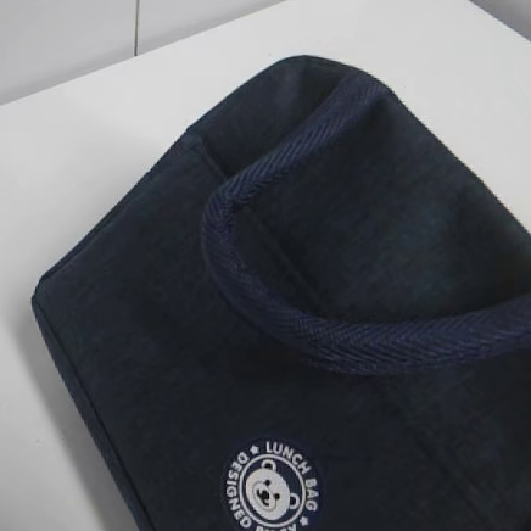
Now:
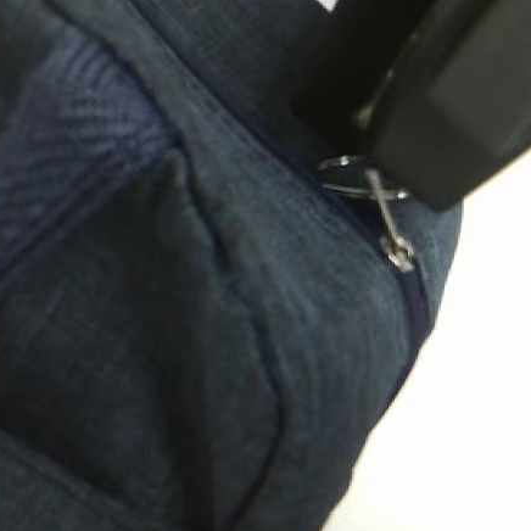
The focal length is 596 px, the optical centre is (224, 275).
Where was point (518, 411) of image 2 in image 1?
out of view
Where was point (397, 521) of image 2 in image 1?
out of view
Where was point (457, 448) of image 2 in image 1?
out of view
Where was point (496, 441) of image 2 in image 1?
out of view
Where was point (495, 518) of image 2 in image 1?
out of view
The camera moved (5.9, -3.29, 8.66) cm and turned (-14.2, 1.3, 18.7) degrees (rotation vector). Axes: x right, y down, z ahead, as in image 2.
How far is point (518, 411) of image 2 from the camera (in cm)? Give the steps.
Same point in image 1: out of view, so can't triangulate
Depth ≈ 29.8 cm
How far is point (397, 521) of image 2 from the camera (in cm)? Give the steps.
Same point in image 1: out of view, so can't triangulate
Depth ≈ 28.8 cm
